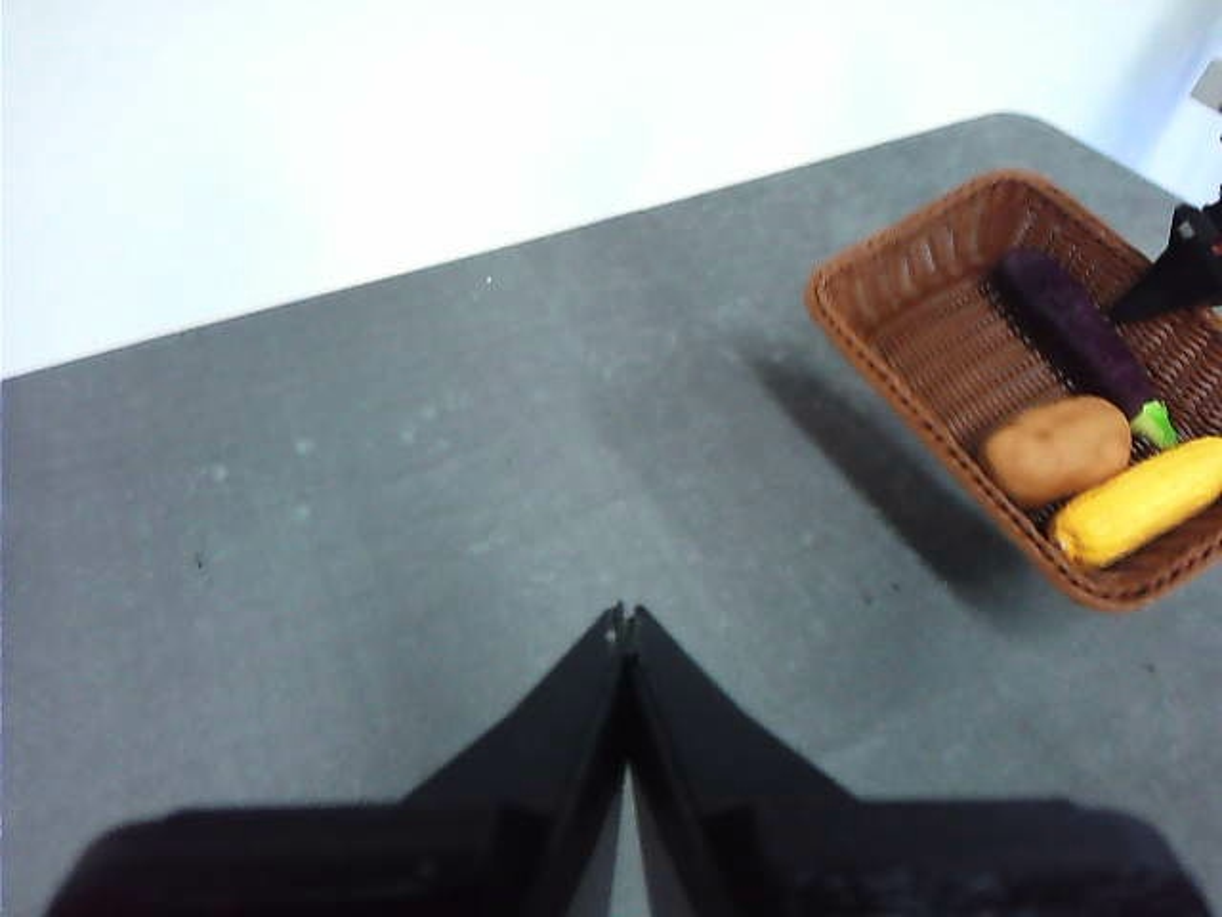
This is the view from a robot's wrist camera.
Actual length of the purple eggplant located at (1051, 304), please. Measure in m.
0.167

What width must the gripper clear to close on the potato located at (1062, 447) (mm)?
58

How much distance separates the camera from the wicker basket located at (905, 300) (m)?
0.644

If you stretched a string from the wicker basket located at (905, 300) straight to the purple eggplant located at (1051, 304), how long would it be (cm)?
9.6

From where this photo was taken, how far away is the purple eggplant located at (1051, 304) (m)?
0.605

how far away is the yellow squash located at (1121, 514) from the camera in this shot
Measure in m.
0.501

